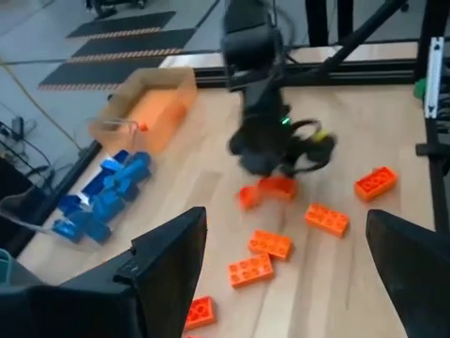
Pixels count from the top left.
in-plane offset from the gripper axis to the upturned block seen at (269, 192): right by 10 mm, down by 163 mm
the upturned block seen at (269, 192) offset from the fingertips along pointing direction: 402 mm
